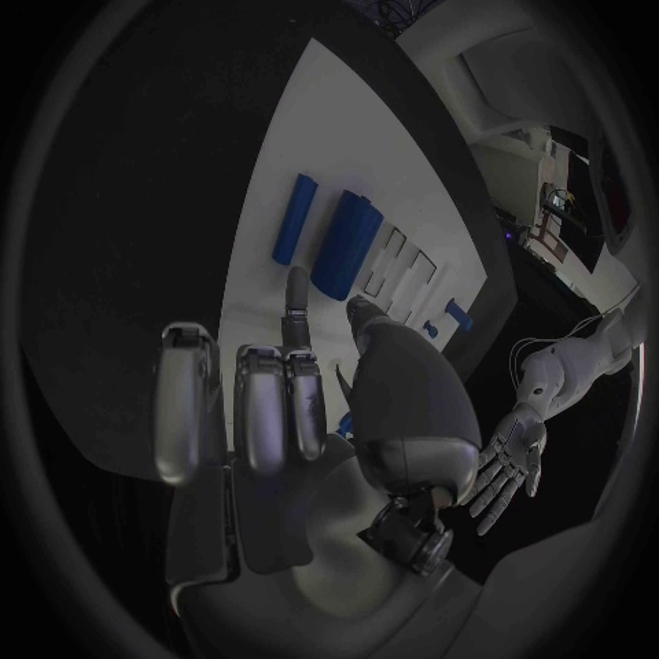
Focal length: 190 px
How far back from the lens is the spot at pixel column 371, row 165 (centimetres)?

Around 11.6 centimetres.

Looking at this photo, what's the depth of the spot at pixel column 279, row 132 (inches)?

Around 3.4 inches.

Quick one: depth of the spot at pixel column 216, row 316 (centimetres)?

Around 13.6 centimetres.

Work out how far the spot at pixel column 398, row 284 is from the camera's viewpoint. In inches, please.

Around 6.8 inches.

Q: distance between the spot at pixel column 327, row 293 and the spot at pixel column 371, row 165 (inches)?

Around 3.4 inches.

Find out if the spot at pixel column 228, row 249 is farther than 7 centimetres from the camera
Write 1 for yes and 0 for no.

1

